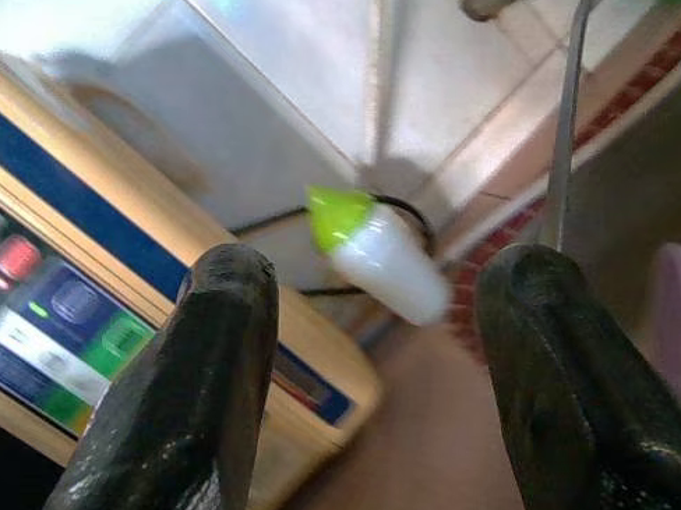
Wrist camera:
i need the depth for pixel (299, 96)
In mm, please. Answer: 430 millimetres.
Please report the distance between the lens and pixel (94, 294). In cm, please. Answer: 26.5 centimetres.
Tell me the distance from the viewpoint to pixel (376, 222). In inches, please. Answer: 13.6 inches.
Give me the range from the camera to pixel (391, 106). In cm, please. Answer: 44.0 centimetres.
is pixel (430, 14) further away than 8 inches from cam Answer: Yes.
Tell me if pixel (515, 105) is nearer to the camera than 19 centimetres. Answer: No.
